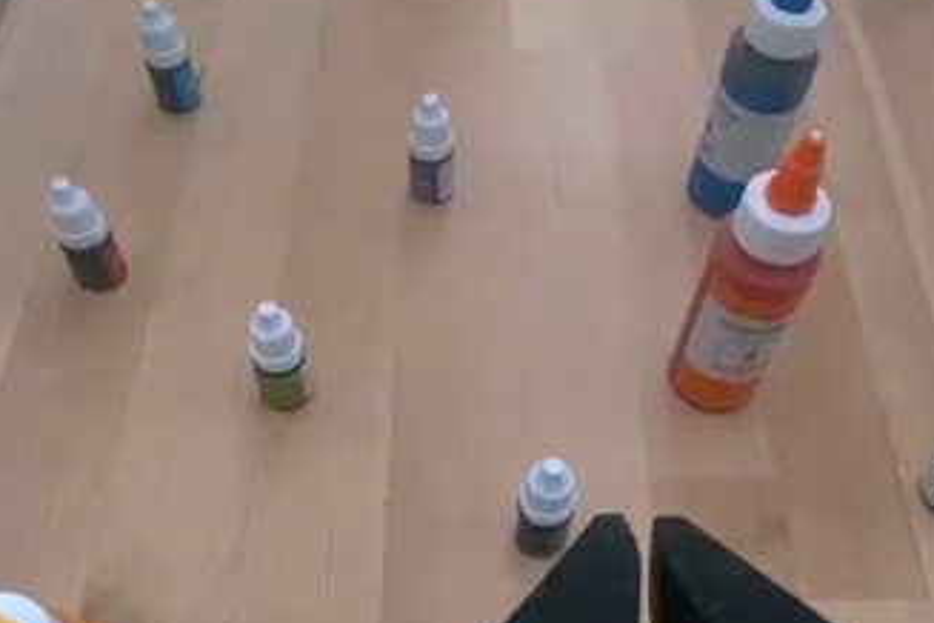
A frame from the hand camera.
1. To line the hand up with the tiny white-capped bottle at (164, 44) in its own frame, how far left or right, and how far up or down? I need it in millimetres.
The in-plane displacement from the gripper axis to the tiny white-capped bottle at (164, 44) amounts to 169 millimetres to the left and 67 millimetres up.
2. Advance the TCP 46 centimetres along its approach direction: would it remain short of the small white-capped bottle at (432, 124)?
no
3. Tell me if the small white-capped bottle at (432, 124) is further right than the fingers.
no
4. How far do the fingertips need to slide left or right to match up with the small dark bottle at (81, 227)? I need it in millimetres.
176 millimetres to the left to line up with the small dark bottle at (81, 227).
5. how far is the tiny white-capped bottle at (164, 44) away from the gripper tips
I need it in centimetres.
Around 37 centimetres, I'd say.
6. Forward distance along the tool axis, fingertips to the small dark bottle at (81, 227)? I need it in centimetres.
Close to 24 centimetres.
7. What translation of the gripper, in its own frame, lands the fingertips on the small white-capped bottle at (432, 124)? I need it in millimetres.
The fingertips will meet the small white-capped bottle at (432, 124) after a gripper-frame move of 54 millimetres to the left, 36 millimetres up and 290 millimetres forward.
